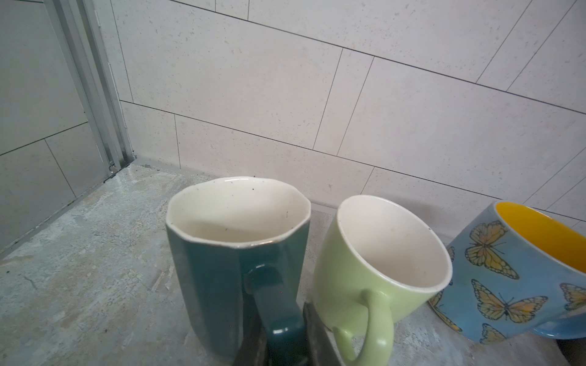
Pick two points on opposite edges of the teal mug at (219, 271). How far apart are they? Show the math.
True size ≈ 6.6 cm
Edges: (176, 271), (301, 271)
Size in the image = 301 - 176 = 125 px
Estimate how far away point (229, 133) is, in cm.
31.0
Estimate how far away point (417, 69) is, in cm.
23.9
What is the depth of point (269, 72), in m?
0.26
